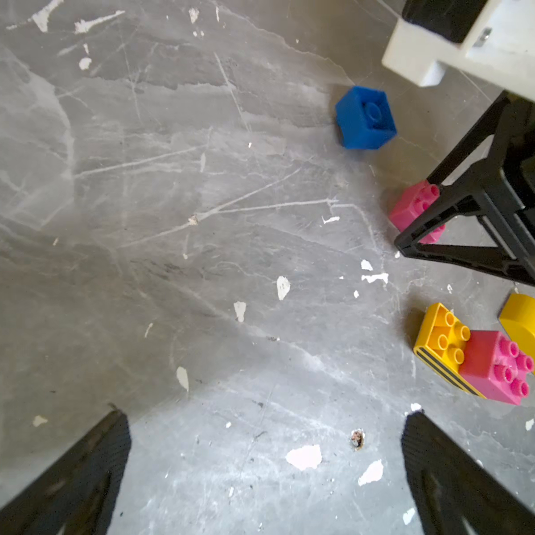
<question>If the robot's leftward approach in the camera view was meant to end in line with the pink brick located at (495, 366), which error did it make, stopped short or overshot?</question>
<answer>Overshot</answer>
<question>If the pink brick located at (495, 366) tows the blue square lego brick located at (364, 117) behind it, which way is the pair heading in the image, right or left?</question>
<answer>Right</answer>
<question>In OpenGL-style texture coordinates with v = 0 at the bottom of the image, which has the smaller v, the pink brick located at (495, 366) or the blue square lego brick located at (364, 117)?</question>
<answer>The pink brick</answer>
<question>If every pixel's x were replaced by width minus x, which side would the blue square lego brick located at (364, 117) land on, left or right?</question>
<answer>Left</answer>
